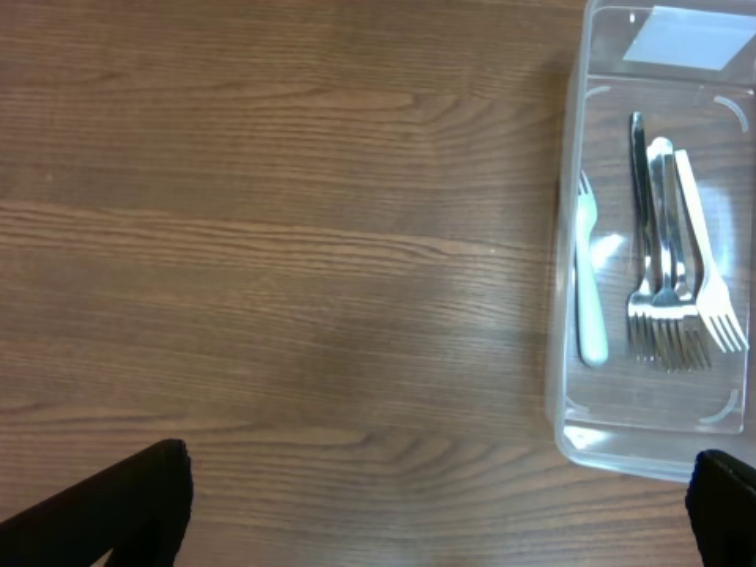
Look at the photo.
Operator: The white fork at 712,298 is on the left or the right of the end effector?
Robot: Right.
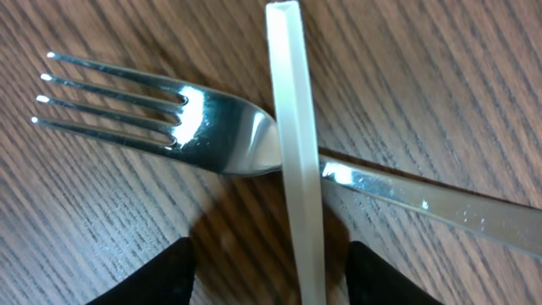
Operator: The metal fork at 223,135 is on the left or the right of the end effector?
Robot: Left.
